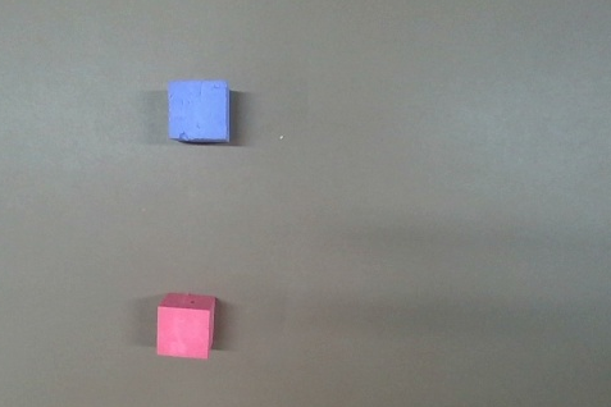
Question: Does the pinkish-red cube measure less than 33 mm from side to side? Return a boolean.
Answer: false

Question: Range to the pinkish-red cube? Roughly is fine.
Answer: 567 mm

